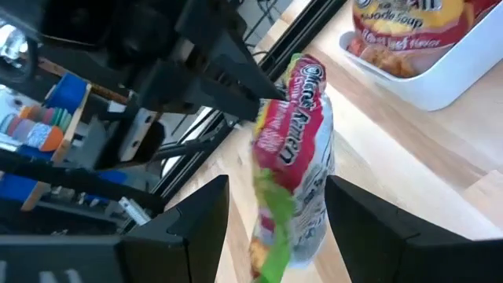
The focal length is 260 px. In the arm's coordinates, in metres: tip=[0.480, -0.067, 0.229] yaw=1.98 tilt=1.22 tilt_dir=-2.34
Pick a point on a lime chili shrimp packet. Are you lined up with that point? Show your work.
Lime chili shrimp packet: pixel (292, 156)
Where the gripper would land if lowered vertically: (443, 274)
Gap right in the picture ≈ -0.001 m
Gap up in the picture ≈ 0.023 m
Picture right, in the arm's axes = (cos(yaw), sin(yaw)) = (cos(1.98), sin(1.98)) = (-0.398, 0.917)
Picture up, in the arm's axes = (-sin(yaw), cos(yaw)) = (-0.917, -0.398)
Move = gap right × picture right + gap up × picture up = -0.001 × (-0.398, 0.917) + 0.023 × (-0.917, -0.398) = (-0.021, -0.010) m
New position = tip + move = (0.480, -0.067) + (-0.021, -0.010) = (0.459, -0.077) m
Distance to move = √((-0.021)² + (-0.010)²) = 0.023 m
Lined up (within 0.02 m)? 0.023 ≥ 0.02, so no
